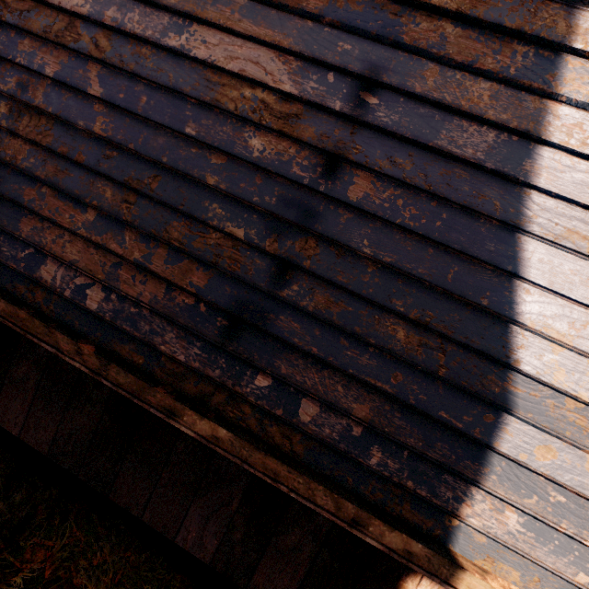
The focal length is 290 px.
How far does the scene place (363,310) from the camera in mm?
1643

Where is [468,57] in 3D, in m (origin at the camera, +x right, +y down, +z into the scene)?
(0.88, -1.20, 1.49)

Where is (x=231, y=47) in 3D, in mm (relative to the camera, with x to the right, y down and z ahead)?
(-369, -1445, 1722)

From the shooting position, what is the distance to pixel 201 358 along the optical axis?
1824 millimetres

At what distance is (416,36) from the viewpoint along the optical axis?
153cm

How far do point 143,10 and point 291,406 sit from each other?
2577mm

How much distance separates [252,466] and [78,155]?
87.8 inches

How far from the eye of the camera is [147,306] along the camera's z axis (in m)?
1.87

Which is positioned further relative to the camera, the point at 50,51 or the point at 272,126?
the point at 50,51

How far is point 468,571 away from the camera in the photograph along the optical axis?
59.1 inches

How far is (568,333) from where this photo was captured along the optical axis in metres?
1.46

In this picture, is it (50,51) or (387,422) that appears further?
(50,51)

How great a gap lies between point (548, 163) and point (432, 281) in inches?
31.1

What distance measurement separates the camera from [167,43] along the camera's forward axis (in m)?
1.78

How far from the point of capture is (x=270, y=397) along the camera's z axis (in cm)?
175

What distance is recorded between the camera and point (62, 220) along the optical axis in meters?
1.96

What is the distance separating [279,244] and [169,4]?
160 cm

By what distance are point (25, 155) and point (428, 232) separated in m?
2.65

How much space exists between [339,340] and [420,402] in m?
0.54

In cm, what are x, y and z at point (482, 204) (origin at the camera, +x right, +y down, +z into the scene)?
(96, -46, 151)
